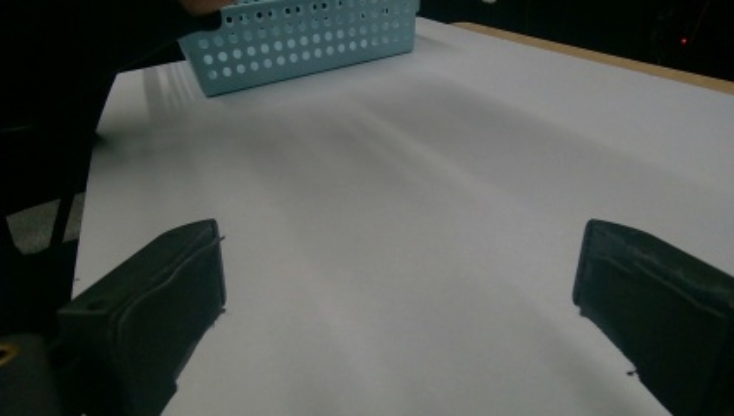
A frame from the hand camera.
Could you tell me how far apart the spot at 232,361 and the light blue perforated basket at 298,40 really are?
35.1 cm
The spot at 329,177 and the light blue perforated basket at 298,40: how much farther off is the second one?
My estimate is 14.7 cm.
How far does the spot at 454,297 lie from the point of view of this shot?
Depth: 17.3 cm.
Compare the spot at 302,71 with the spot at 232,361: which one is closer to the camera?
The spot at 232,361 is closest.
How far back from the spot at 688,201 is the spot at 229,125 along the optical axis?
The spot at 229,125 sits 11.2 cm further back.
